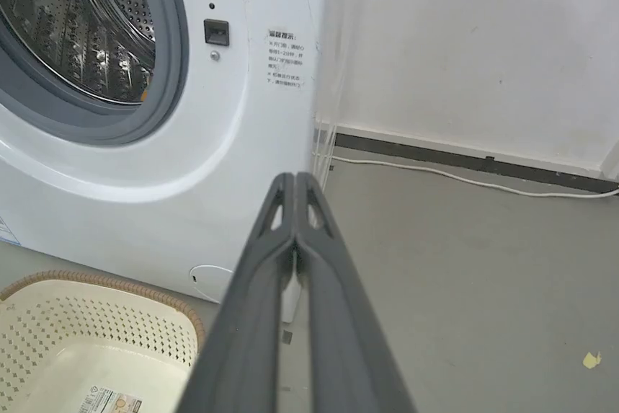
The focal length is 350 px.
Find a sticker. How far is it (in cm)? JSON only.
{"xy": [110, 408], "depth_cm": 49.1}
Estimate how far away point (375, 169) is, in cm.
91.8
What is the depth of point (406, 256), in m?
0.718
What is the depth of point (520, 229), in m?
0.778
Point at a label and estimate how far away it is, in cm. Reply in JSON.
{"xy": [286, 49], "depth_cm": 29.3}
